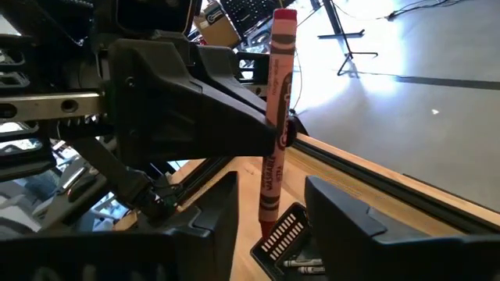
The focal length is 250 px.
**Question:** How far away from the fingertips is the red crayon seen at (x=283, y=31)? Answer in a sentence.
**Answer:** The gap between the jaw tips and the red crayon seen at (x=283, y=31) is about 6.0 cm.

